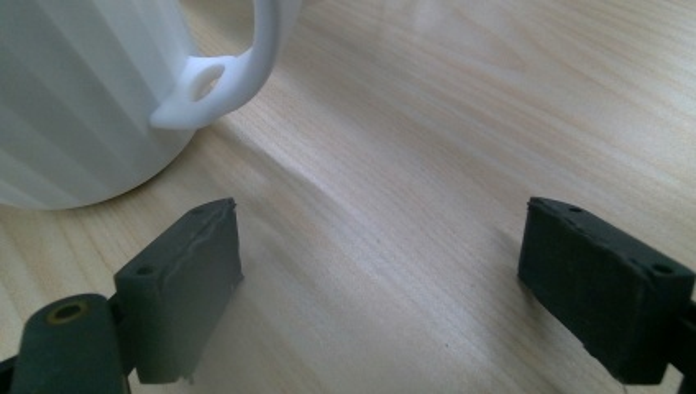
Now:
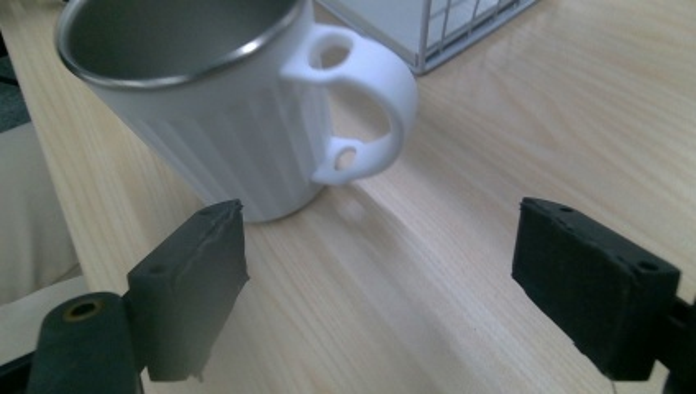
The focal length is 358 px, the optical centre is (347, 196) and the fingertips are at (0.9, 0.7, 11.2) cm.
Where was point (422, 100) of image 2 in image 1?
[337, 20]
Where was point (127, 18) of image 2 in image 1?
out of view
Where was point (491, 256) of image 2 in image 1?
[458, 225]
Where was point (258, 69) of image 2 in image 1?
out of view
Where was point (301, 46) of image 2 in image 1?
out of view
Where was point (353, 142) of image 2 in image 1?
[223, 58]
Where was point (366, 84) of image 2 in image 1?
out of view
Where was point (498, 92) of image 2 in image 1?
[440, 7]
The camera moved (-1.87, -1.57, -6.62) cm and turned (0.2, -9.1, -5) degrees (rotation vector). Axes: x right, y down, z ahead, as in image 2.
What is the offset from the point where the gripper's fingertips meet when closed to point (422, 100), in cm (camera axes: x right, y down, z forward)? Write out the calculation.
Same point in image 1: (337, 20)
Lens distortion: small
With the camera's turn undone = (337, 20) rotated by (-0.2, 9.1, 5) degrees = (410, 22)
Disparity in y = 22 − 100 = -78 px
Pixels from centre = 22 − 196 = -174 px
Depth = (focal length × move down − pixels from centre × move ahead) ÷ disparity = (358 × (-1.57) − (-174) × (-6.62)) ÷ (-78) = (-562.06 − 1151.88) ÷ (-78) = -1713.94 ÷ (-78) = 22.0 cm
Right of the camera = (x − centre x) × depth ÷ focal length = (422 − 347) × 22.0 ÷ 358 = 4.6 cm
Down from the camera = (y − centre y) × depth ÷ focal length = (100 − 196) × 22.0 ÷ 358 = -5.9 cm
Offset = (right, down, depth) − fingertips = (4.6, -5.9, 22.0) − (0.9, 0.7, 11.2) = (3.7, -6.6, 10.8) cm
Is that point where the fingertips would close? no
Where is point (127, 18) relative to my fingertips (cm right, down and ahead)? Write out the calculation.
Same point in image 1: out of view, so can't triangulate
Depth ≈ 13.3 cm
Right of the camera ≈ -8.3 cm
Down from the camera ≈ -6.7 cm
Offset = (right, down, depth) − fingertips = (-8.3, -6.7, 13.3) − (0.9, 0.7, 11.2) = (-9.2, -7.4, 2.1) cm
Is that point where the fingertips would close? no
